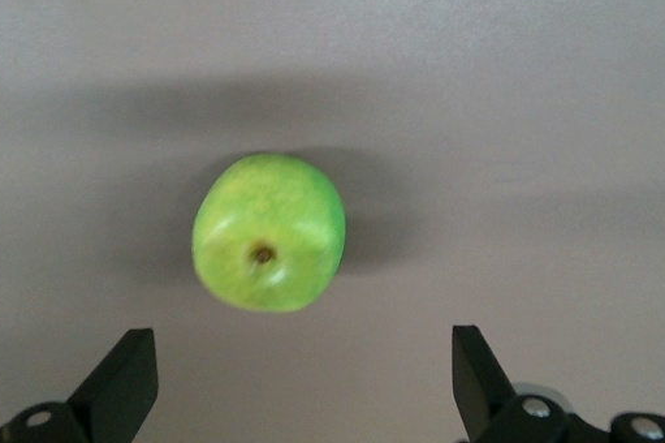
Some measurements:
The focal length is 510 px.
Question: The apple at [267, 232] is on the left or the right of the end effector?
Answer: Left.

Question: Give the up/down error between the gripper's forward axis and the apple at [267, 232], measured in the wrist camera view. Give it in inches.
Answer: Up: 0.5 inches.

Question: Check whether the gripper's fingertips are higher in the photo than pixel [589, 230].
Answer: No.

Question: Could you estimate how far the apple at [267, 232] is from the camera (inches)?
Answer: About 9.6 inches.

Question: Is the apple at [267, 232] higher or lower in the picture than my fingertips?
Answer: Higher.

